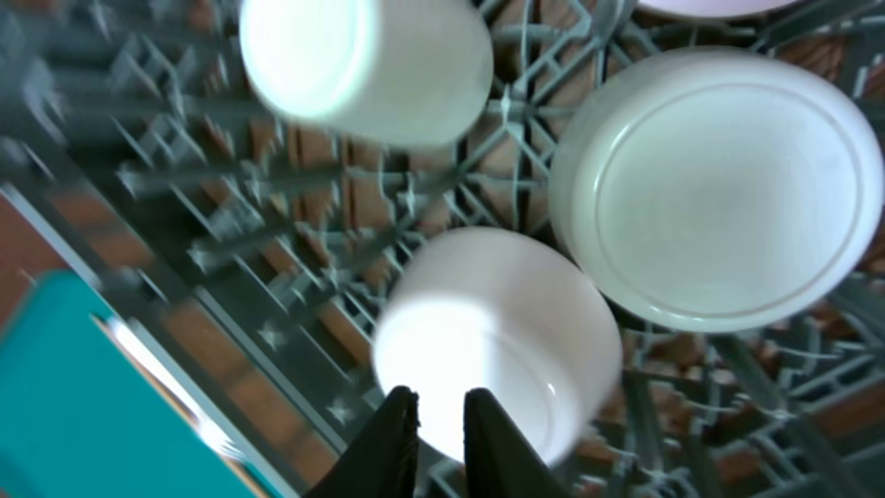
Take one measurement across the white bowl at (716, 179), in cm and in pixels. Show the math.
Real span: about 9.5 cm
Opposite edges: (679, 328), (752, 55)
Span in the image = sqrt((752 - 679)^2 + (328 - 55)^2) = 283 px
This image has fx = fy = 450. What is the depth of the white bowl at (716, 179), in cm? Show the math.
Distance = focal length * real span / span in the image = 450 * 9.5 / 283 = 15.1 cm
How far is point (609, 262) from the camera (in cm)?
17.1
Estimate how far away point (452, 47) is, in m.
0.172
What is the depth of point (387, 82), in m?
0.150
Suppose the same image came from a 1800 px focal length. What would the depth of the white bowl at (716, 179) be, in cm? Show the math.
Distance = focal length * real span / span in the image = 1800 * 9.5 / 283 = 60.4 cm
